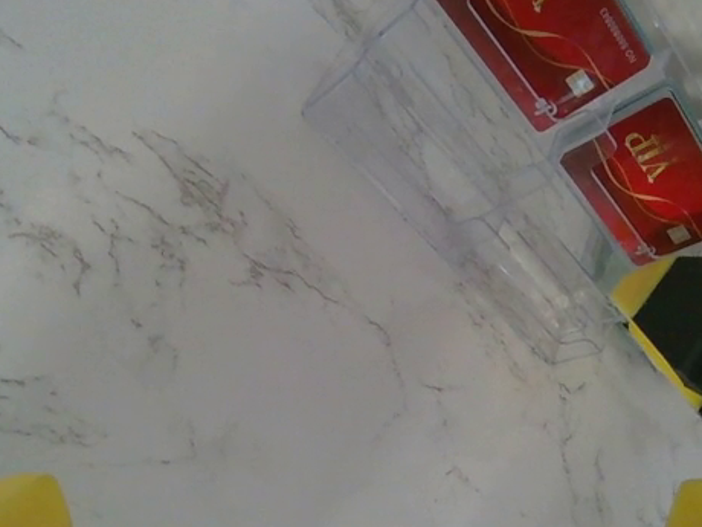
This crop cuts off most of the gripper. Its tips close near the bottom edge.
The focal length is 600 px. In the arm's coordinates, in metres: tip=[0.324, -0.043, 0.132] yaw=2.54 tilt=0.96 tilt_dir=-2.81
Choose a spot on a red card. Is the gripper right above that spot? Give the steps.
Red card: pixel (548, 23)
Going straight down, the gripper lands at: (116, 473)
Gap right in the picture ~ 0.131 m
Gap up in the picture ~ 0.180 m
Picture right, in the arm's axes = (cos(yaw), sin(yaw)) = (cos(2.54), sin(2.54)) = (-0.824, 0.566)
Picture up, in the arm's axes = (-sin(yaw), cos(yaw)) = (-0.566, -0.824)
Move = gap right * picture right + gap up * picture up = 0.131 * (-0.824, 0.566) + 0.180 * (-0.566, -0.824) = (-0.210, -0.074) m
New position = tip + move = (0.324, -0.043) + (-0.210, -0.074) = (0.114, -0.117) m
Distance to move = sqrt((-0.210)**2 + (-0.074)**2) = 0.223 m
Lined up (within 0.02 m)? 0.223 >= 0.02, so no
